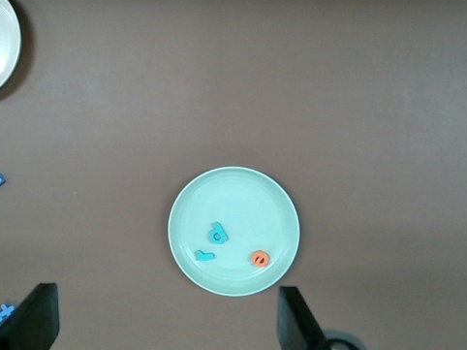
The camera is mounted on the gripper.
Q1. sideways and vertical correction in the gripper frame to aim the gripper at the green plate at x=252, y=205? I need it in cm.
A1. It's 10.2cm to the right and 6.2cm down in the gripper's frame.

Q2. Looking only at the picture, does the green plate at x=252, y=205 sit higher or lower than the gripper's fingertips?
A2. The green plate at x=252, y=205 is higher in the picture.

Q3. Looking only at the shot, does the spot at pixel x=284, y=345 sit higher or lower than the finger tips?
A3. The spot at pixel x=284, y=345 is lower in the shot.

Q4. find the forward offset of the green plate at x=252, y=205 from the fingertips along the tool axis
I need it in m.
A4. 0.413m along the approach axis.

